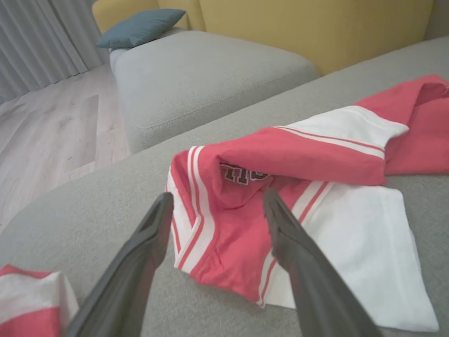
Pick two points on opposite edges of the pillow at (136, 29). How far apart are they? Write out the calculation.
True size ~ 64.6 cm
Endpoints: (96, 44), (185, 12)
Size in the image = sqrt((185 - 96)**2 + (44 - 12)**2) = 95 px
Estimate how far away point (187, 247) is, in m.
0.184
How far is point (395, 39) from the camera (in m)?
0.588
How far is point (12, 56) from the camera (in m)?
2.680
